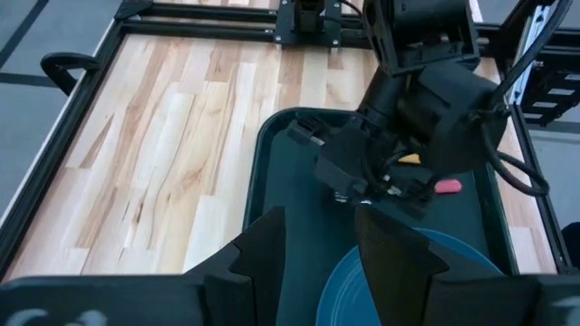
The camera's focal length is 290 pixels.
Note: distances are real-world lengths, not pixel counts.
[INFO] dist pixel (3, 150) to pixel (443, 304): 81.0 inches
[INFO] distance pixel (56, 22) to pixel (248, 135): 89.2 inches
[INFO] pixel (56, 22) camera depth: 75.7 inches
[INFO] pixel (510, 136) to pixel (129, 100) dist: 25.6 inches
